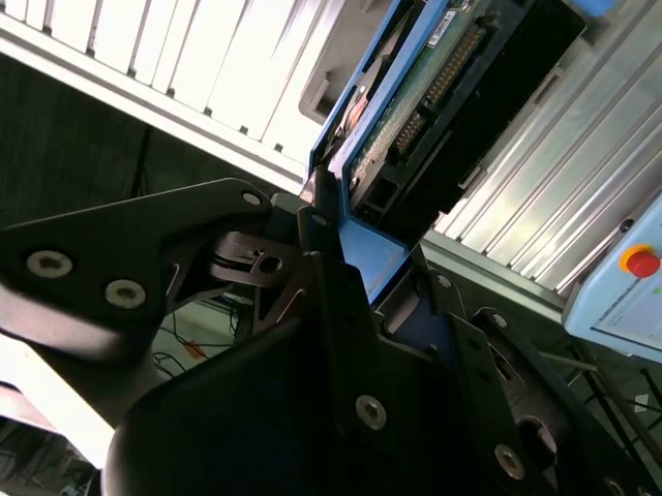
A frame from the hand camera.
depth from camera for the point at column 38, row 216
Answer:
The point at column 38, row 216 appears at a camera distance of 1.376 m.
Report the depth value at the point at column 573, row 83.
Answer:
In camera coordinates, the point at column 573, row 83 has a depth of 0.398 m.
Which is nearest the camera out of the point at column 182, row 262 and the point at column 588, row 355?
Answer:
Comparing the point at column 182, row 262 and the point at column 588, row 355, the smaller distance from the camera belongs to the point at column 182, row 262.
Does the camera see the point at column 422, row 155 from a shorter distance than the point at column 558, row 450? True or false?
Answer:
False.
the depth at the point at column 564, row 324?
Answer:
The camera sees the point at column 564, row 324 at a depth of 0.512 m.
